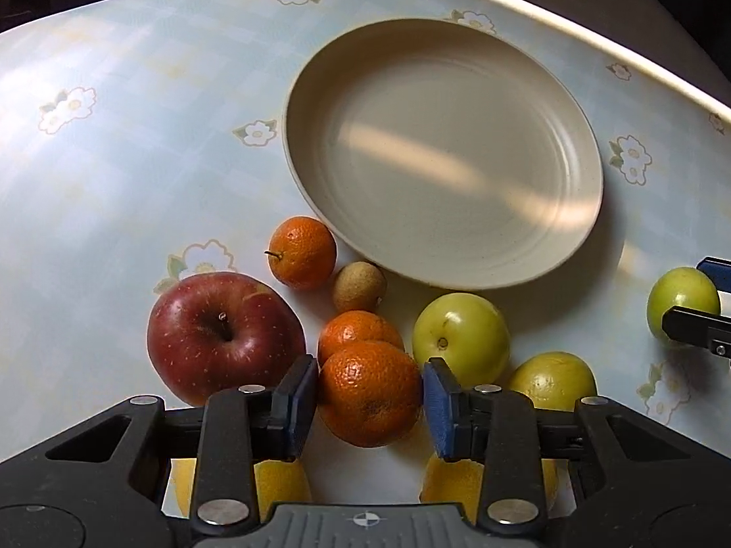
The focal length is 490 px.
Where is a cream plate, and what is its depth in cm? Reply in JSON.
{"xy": [448, 157], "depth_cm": 26.9}
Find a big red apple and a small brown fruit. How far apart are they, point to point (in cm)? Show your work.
Big red apple: pixel (221, 329), depth ≈ 16.2 cm
Small brown fruit: pixel (360, 284), depth ≈ 20.7 cm
Offset in the image plane ≈ 4.9 cm
Depth offset = 20.7 − 16.2 = 4.5 cm
Straight-line distance = √(offset in the image plane² + depth offset²) = √(4.9² + 4.5²) = 6.7 cm
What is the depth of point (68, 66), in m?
0.268
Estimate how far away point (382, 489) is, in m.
0.196
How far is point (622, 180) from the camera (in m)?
0.290
